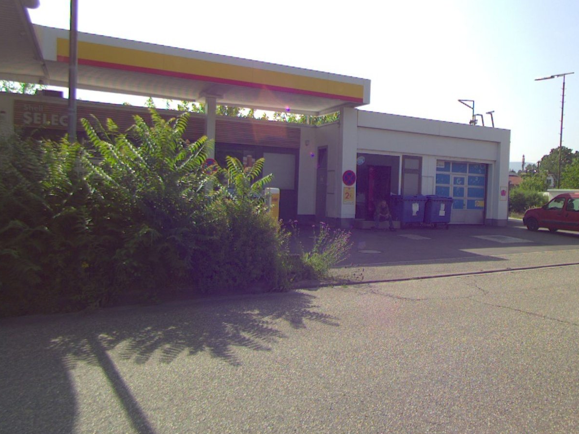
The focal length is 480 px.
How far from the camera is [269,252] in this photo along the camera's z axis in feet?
26.6

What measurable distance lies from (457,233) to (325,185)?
18.0 ft

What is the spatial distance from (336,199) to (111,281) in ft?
39.6

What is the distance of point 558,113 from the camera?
3229cm

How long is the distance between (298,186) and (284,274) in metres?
12.2

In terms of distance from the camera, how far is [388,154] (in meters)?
19.1

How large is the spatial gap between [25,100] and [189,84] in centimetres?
504

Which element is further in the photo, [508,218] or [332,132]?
[508,218]

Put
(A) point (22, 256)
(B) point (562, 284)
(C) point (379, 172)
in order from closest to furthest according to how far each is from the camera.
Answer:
(A) point (22, 256) → (B) point (562, 284) → (C) point (379, 172)

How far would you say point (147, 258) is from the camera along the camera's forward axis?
280 inches

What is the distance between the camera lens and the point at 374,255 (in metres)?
11.3

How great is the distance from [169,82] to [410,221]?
421 inches

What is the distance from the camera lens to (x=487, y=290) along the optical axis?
7656 millimetres

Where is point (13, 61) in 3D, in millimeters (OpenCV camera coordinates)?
(-8422, -4633, 15534)

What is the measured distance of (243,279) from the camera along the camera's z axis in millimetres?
7666

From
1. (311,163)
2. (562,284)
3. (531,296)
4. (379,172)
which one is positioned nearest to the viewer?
(531,296)

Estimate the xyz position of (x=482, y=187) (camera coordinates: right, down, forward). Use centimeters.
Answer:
(916, -132, 2172)

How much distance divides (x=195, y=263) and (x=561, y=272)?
752 centimetres

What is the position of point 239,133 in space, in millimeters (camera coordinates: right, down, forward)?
(-1923, -3128, 18808)

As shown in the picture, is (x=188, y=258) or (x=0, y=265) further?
(x=188, y=258)

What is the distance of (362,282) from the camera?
823cm

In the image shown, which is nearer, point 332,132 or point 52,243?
point 52,243

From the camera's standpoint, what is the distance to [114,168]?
7.11 metres
